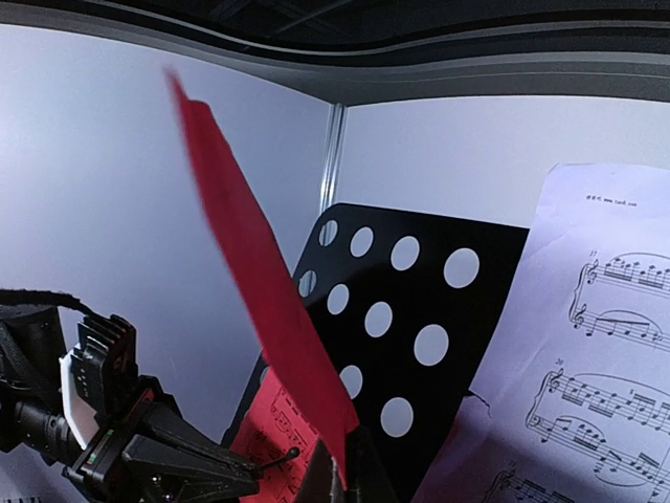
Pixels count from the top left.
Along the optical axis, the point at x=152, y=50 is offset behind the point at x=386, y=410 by 0.333 m.
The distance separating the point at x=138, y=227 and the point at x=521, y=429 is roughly 0.648 m.
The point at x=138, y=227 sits 0.578 m from the camera.
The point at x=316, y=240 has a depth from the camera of 0.302 m.
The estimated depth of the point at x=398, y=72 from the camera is 2.729 m.
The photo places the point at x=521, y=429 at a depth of 0.119 m.
